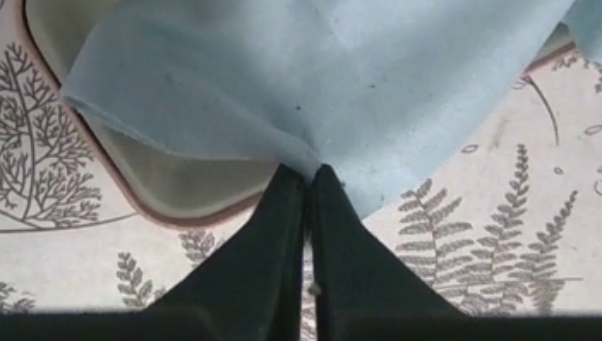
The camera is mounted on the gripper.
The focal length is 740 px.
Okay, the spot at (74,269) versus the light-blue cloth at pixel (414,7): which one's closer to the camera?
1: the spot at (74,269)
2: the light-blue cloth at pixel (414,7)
2
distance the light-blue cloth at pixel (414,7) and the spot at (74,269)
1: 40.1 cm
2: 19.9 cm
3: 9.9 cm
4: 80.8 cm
3
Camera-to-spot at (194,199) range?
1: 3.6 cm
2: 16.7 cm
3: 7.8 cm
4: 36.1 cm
2
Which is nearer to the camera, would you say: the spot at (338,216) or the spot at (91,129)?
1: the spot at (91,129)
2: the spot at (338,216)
2
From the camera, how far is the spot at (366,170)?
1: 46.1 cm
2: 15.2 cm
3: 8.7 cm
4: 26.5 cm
2
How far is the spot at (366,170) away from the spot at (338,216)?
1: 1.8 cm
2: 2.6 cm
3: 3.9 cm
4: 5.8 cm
3
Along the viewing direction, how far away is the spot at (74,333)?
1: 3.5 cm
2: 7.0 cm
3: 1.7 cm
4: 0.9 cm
1
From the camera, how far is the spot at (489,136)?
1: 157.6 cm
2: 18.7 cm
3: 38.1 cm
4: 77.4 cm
2
